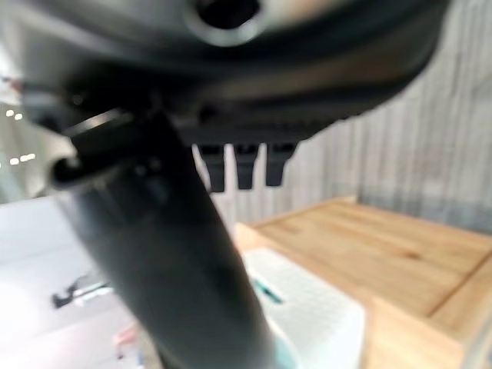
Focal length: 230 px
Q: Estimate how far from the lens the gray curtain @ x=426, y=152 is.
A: 562 millimeters
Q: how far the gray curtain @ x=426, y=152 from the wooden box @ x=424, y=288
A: 388 millimeters
